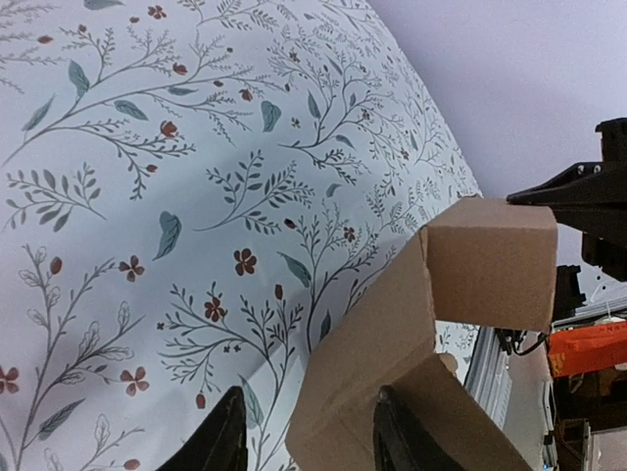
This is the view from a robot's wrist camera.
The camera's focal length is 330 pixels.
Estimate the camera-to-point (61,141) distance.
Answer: Around 13.6 cm.
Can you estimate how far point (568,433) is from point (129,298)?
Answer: Around 368.2 cm.
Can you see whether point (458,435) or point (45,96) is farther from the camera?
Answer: Point (45,96).
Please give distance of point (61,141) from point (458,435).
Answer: Around 21.3 cm.
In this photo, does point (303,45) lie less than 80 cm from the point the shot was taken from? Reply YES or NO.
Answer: YES.
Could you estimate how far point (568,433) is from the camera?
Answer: Around 208.1 cm.
